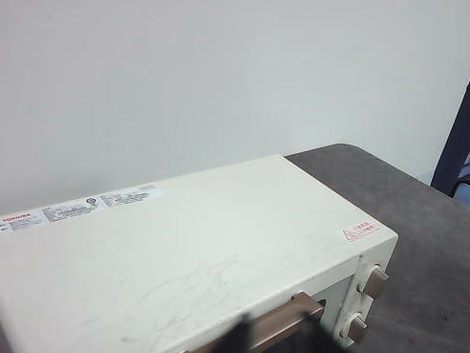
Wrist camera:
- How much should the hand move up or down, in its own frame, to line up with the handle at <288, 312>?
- 5.0 inches down
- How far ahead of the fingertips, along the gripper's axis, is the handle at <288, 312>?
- 8.2 inches
